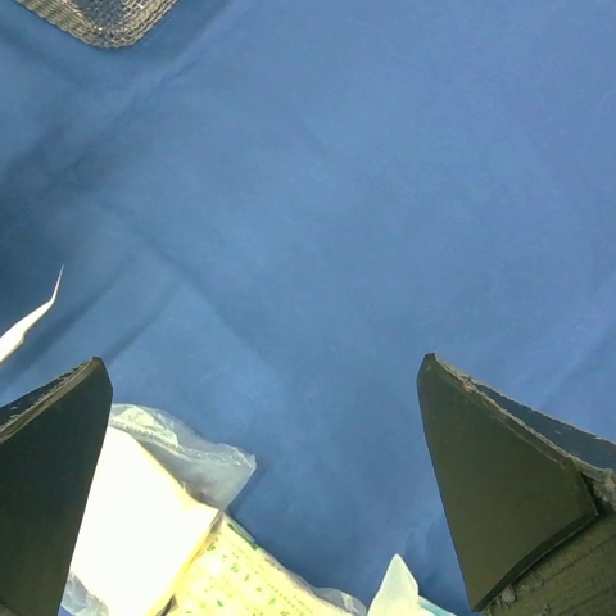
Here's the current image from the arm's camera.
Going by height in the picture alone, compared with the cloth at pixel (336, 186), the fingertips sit lower.
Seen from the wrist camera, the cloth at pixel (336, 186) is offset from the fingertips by 4.6cm right.
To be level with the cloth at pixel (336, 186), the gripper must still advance 20.6cm.
